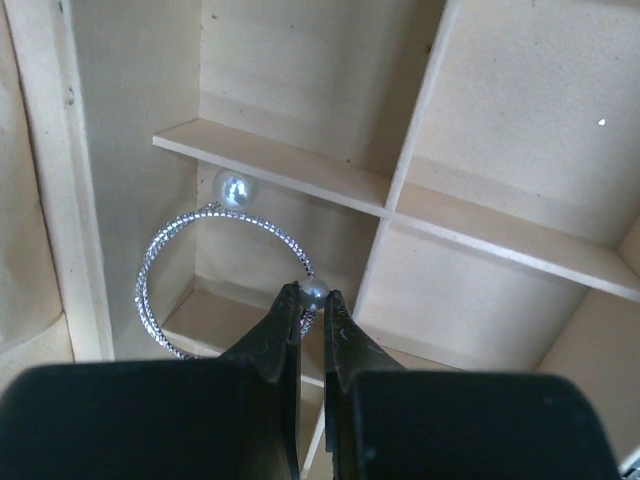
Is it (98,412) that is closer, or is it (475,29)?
(98,412)

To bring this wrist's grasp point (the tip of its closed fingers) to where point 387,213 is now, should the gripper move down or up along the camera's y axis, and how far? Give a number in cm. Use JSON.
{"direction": "up", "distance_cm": 2.8}

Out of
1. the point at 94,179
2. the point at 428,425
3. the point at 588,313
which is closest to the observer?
the point at 428,425

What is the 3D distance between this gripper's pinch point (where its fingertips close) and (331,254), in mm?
23

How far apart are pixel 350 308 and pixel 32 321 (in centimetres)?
11.9

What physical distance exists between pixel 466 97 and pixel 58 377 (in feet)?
0.424

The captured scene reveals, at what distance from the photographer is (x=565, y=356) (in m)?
0.147

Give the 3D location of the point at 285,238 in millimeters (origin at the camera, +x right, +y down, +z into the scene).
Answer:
(-14, -2, 153)

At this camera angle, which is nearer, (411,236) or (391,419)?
(391,419)

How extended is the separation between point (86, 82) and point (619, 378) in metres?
0.172

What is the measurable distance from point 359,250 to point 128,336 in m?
0.098

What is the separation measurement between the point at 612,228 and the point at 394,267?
0.251 feet

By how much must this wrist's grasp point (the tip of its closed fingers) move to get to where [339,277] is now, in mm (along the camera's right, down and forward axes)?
(10, -5, 21)

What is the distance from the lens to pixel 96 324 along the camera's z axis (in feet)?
0.463

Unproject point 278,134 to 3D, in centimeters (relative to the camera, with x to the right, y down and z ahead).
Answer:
(-1.6, -4.1, 14.7)

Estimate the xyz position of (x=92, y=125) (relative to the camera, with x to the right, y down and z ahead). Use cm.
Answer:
(-6.3, -3.2, 10.6)

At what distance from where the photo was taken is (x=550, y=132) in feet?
0.406

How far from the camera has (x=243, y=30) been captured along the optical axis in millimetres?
133

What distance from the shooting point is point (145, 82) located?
12.0cm

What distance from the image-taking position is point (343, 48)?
12.8 centimetres

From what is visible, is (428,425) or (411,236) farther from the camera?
(411,236)

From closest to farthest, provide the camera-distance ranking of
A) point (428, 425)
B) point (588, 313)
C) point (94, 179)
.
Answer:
point (428, 425)
point (94, 179)
point (588, 313)

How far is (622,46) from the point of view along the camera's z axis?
0.109 m

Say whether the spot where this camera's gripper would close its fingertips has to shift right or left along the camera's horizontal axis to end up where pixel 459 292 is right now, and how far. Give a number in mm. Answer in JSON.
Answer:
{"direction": "right", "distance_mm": 58}

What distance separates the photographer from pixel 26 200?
113 millimetres

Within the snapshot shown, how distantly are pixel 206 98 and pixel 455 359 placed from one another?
152mm

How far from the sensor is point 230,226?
172 mm
